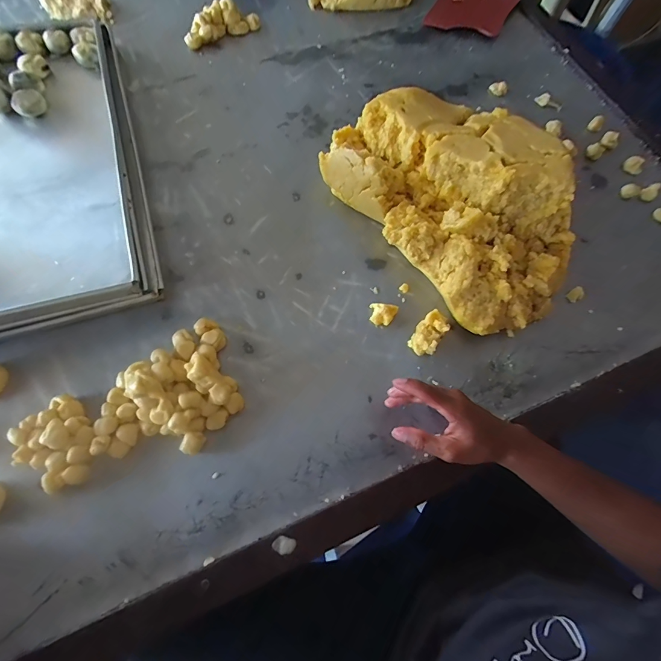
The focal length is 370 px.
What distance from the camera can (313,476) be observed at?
39.0cm

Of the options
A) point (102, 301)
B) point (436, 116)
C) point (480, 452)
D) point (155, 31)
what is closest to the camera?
point (480, 452)

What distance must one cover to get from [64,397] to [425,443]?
0.381 meters

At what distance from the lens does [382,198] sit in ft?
1.521

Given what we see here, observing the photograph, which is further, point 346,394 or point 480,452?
point 346,394

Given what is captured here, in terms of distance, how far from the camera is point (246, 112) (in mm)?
559

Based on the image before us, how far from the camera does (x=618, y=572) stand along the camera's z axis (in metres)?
0.347

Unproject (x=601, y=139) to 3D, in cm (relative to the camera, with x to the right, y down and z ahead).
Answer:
(40.4, -28.6, 54.9)

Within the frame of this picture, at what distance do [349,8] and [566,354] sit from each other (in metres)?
0.695

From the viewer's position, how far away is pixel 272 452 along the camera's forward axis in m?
0.396

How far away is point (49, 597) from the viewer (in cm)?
34.2

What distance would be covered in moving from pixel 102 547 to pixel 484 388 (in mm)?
435

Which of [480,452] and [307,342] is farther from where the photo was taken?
[307,342]

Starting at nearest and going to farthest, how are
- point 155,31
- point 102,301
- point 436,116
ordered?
point 102,301
point 436,116
point 155,31

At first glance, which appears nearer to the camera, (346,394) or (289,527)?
(289,527)

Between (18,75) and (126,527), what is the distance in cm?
60.7

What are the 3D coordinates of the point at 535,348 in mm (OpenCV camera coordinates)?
(251, 23, 451)

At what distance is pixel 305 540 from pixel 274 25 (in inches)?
31.63

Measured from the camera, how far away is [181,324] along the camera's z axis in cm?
44.6

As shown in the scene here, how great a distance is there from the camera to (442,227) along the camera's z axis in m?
0.445

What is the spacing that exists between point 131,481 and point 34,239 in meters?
0.312

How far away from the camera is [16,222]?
0.452 metres

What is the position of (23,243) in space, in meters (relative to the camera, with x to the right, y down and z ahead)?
(-0.366, -0.104, 0.440)
